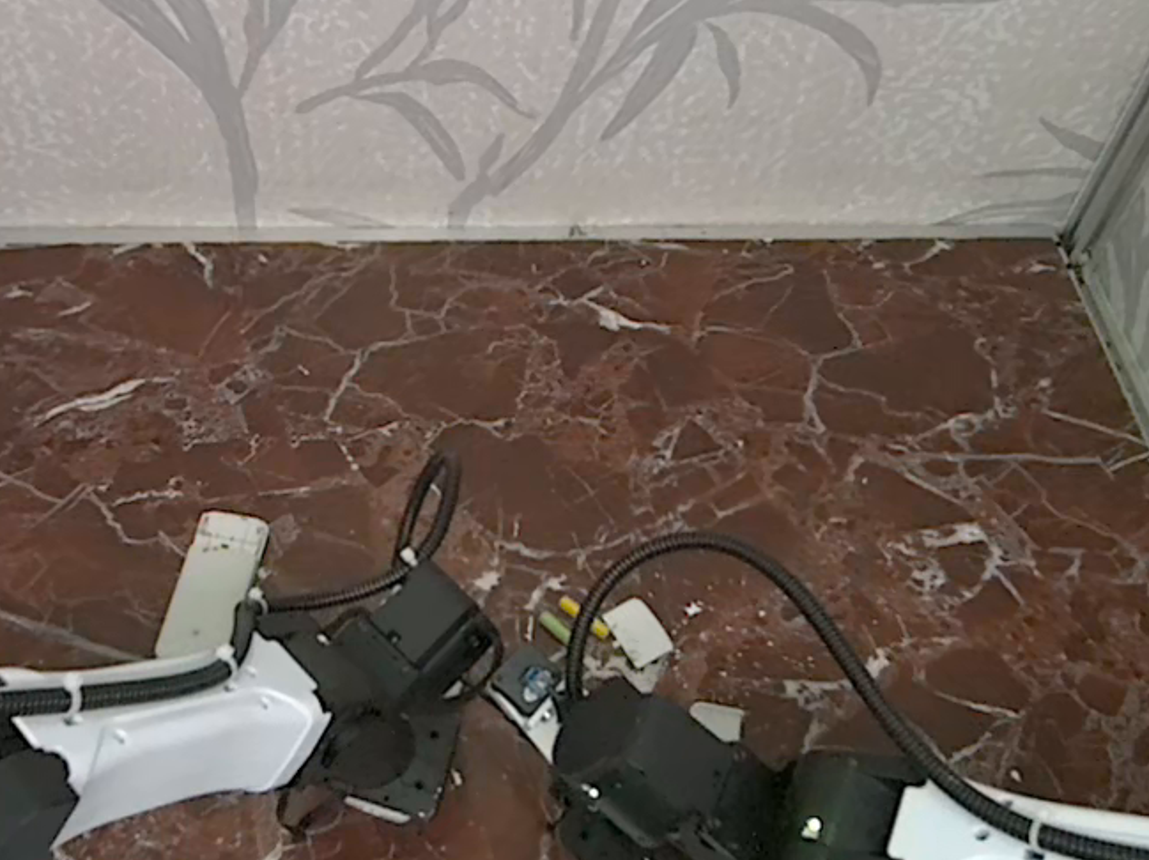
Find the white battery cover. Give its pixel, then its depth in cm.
(634, 627), 98.5 cm
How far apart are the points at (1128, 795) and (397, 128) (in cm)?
78.2
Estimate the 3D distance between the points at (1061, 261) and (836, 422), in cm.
32.6
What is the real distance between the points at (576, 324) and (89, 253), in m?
0.466
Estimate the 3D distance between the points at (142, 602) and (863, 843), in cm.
58.7
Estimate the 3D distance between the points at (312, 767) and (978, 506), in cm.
65.8
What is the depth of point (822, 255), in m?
1.245
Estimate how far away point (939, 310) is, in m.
1.200
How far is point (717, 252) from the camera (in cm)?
124.6
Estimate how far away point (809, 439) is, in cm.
110.4
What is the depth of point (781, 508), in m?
1.059
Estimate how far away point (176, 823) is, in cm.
89.4
